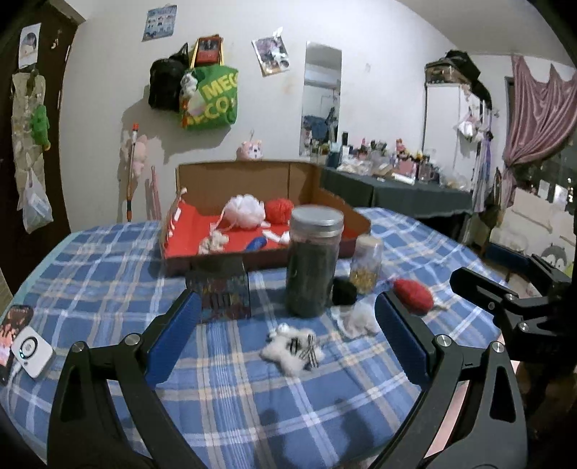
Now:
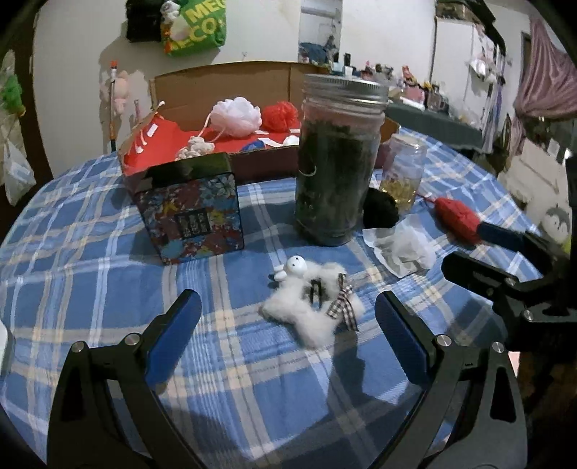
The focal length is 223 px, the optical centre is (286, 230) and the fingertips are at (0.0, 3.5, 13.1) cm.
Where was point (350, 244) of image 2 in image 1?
[321, 317]
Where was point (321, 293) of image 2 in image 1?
[297, 346]
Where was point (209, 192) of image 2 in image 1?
[232, 283]
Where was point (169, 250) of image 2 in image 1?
[202, 315]
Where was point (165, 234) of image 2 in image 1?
[202, 306]
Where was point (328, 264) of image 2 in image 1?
[303, 329]
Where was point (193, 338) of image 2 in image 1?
[217, 367]
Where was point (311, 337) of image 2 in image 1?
[289, 370]
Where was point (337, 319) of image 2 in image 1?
[305, 360]
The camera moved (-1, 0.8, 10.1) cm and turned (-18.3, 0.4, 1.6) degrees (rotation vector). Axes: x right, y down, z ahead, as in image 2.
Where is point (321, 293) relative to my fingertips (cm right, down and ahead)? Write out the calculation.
Match in image 1: (297, 346)
Lens distortion: too large to triangulate
Depth ≈ 13.4 cm
Right of the camera ≈ 2.2 cm
Down from the camera ≈ 4.0 cm
From the fingertips = (right, down, depth) - fingertips = (2.2, 4.0, 13.4) - (0.0, 3.5, 13.1) = (2.2, 0.5, 0.3) cm
Would closing now pinch that exact spot? maybe
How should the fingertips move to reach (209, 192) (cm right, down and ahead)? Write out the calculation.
Match in image 1: (232, 283)
Lens distortion: small
Corrected for the turn = (232, 283) rotated by (18.3, -0.4, -1.6) degrees = (232, 212)
Shift in x = 232 - 209 = 23 px
Pixels from centre = 232 - 286 = -54 px
Depth = (focal length · move right - pixels from centre · move ahead) / shift = (223 · (-1) - (-54) · 10.1) / 23 = (-223 - (-545.4)) / 23 = 322.4 / 23 = 14.0 cm
Right of the camera ≈ -5.1 cm
Down from the camera ≈ -2.5 cm
From the fingertips = (right, down, depth) - fingertips = (-5.1, -2.5, 14.0) - (0.0, 3.5, 13.1) = (-5.1, -6.0, 0.9) cm
Would closing now pinch that exact spot? no
